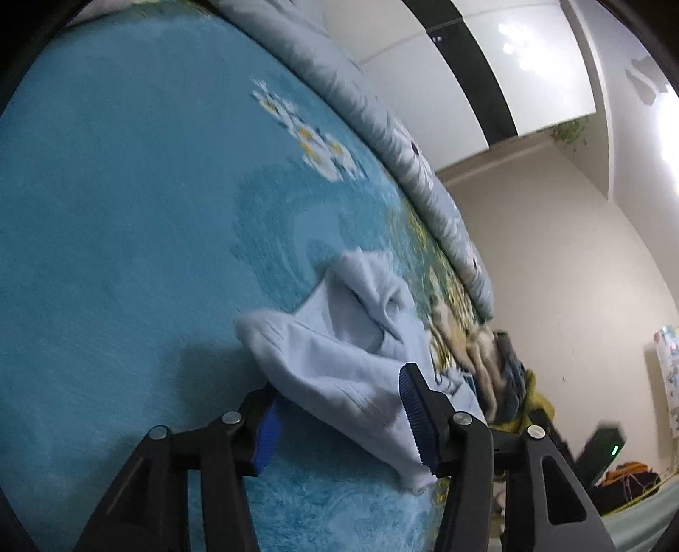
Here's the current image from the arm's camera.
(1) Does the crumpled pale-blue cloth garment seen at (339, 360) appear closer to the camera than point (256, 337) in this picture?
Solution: no
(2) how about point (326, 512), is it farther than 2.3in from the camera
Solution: yes
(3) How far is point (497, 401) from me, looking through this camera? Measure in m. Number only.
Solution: 0.510
